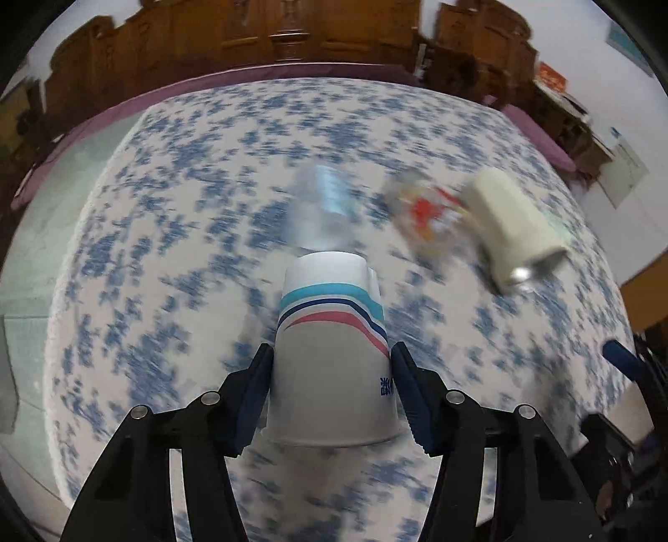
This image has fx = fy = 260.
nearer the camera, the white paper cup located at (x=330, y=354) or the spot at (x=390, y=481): the white paper cup located at (x=330, y=354)
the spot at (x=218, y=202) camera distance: 26.2 cm
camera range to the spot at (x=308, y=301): 11.1 cm
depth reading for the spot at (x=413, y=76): 80.6 cm
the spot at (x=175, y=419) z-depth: 6.5 cm
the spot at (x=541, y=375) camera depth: 20.4 cm
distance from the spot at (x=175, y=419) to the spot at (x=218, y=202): 25.3 cm
